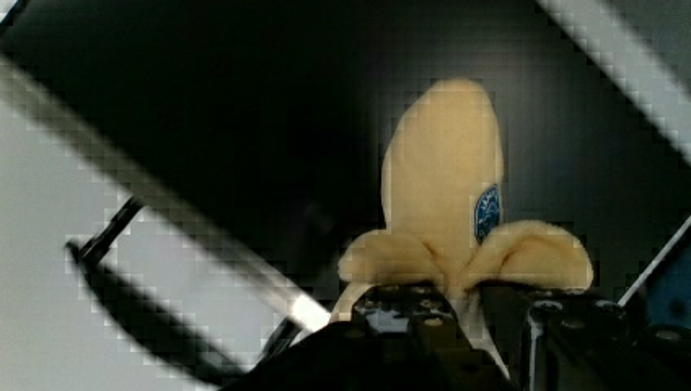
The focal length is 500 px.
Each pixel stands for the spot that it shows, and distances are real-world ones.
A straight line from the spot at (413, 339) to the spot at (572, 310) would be 4.5 cm long.
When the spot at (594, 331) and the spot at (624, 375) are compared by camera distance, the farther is the spot at (594, 331).
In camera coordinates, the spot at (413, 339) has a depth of 10.6 cm.
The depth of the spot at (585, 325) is 11.5 cm.
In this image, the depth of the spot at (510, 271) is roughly 14.8 cm.
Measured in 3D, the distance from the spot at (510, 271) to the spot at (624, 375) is 6.2 cm.
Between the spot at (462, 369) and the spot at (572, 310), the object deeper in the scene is the spot at (572, 310).
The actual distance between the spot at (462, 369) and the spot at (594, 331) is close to 4.2 cm.
